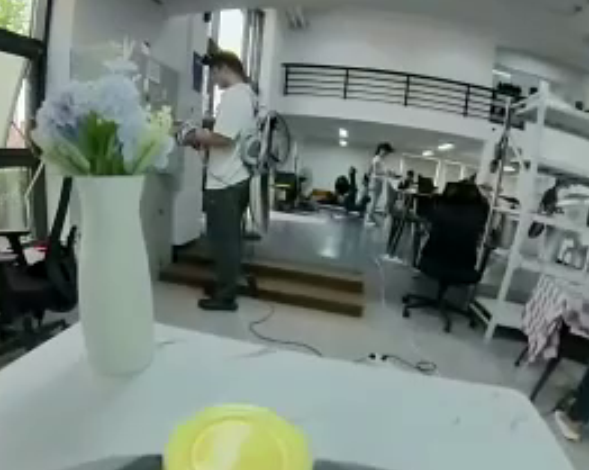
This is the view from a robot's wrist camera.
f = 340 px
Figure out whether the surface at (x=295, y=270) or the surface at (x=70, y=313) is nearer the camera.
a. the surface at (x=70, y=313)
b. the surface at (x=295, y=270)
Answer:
a.
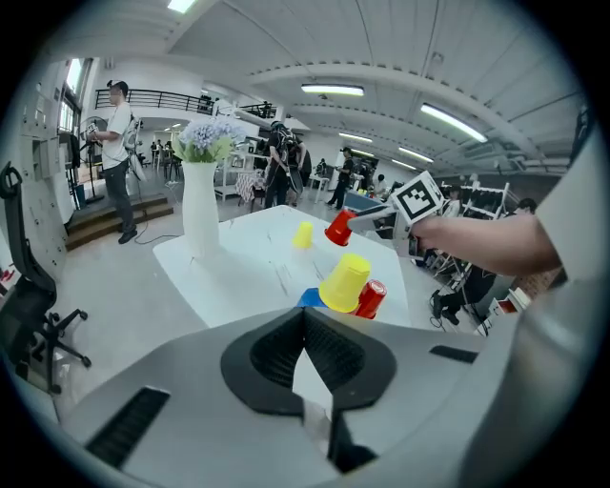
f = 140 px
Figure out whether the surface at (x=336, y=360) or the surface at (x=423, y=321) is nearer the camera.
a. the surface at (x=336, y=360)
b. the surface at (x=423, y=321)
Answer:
a.
